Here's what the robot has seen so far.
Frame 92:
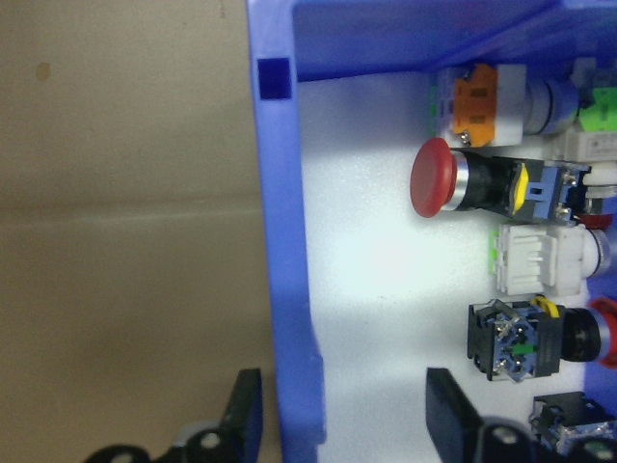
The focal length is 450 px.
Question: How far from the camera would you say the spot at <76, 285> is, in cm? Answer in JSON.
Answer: {"answer_cm": 23.5}

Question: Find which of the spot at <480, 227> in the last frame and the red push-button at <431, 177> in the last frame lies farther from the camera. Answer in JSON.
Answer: {"answer": "spot at <480, 227> in the last frame"}

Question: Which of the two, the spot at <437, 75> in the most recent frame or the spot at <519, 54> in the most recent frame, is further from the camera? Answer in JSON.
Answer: {"answer": "spot at <437, 75> in the most recent frame"}

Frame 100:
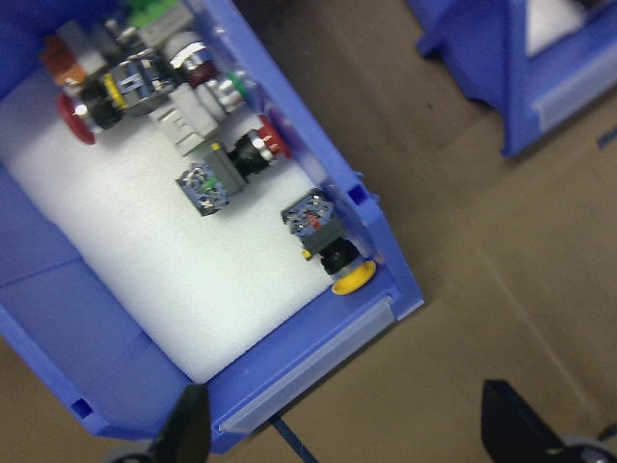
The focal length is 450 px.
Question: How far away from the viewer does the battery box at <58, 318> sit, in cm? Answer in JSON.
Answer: {"answer_cm": 27.7}

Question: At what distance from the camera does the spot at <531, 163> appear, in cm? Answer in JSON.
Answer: {"answer_cm": 38.6}

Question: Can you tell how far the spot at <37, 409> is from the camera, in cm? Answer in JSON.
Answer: {"answer_cm": 37.6}

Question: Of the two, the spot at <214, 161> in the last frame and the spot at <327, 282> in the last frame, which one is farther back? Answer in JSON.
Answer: {"answer": "spot at <327, 282> in the last frame"}

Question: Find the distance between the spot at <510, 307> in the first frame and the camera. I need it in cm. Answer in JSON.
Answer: {"answer_cm": 24.1}

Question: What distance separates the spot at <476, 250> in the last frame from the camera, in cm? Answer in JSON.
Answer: {"answer_cm": 39.1}

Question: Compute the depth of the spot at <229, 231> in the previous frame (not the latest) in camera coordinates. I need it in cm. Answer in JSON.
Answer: {"answer_cm": 23.8}

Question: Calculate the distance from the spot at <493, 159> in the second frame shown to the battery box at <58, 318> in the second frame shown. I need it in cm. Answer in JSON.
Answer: {"answer_cm": 35.1}

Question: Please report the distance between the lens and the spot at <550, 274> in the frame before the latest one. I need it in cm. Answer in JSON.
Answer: {"answer_cm": 22.6}

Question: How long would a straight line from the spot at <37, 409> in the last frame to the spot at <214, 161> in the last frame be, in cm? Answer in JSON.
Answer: {"answer_cm": 26.7}

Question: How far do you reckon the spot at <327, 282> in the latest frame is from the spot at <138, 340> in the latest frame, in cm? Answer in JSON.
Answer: {"answer_cm": 15.2}

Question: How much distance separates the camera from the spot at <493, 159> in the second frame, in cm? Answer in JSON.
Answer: {"answer_cm": 38.3}

